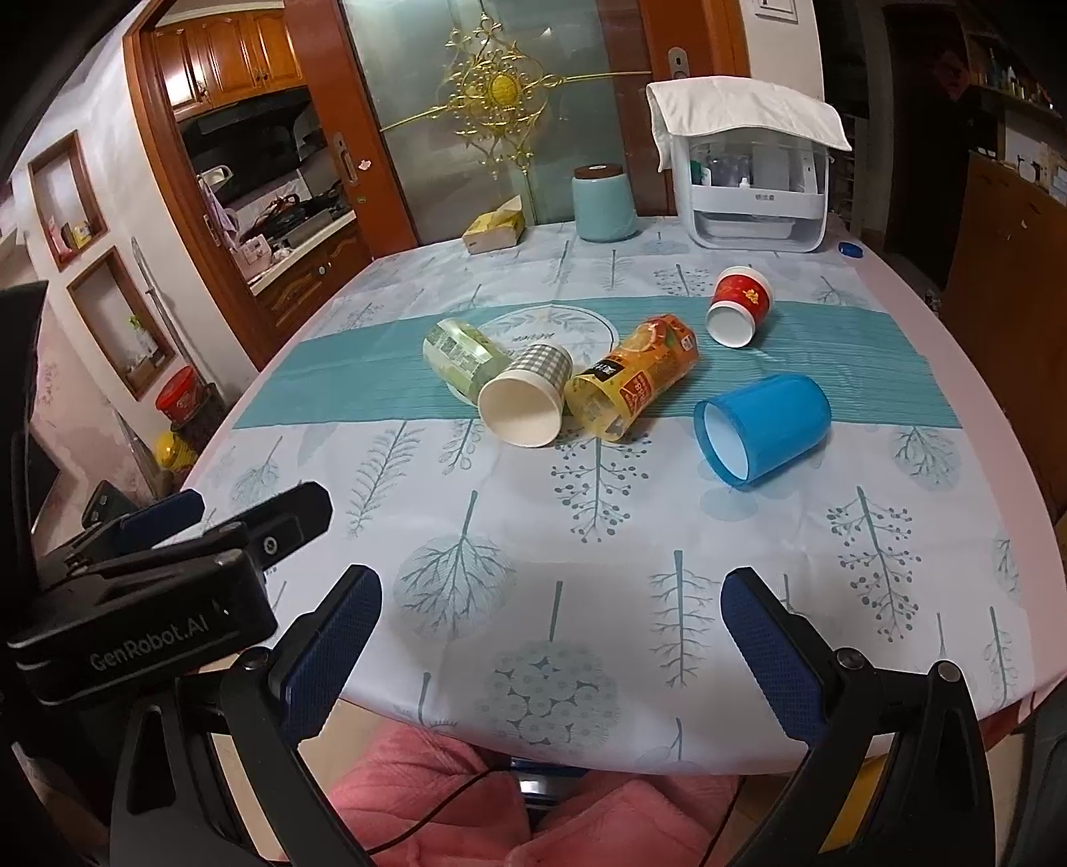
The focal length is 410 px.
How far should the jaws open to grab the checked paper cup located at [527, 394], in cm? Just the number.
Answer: 7.0
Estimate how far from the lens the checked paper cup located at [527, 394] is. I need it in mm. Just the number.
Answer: 343
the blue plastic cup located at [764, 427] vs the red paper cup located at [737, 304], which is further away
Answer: red paper cup
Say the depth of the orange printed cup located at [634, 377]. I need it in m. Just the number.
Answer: 0.335
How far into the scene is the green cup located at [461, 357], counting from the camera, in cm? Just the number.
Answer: 40.0
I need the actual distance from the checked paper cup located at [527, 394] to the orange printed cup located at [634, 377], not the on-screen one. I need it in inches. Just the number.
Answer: 3.6
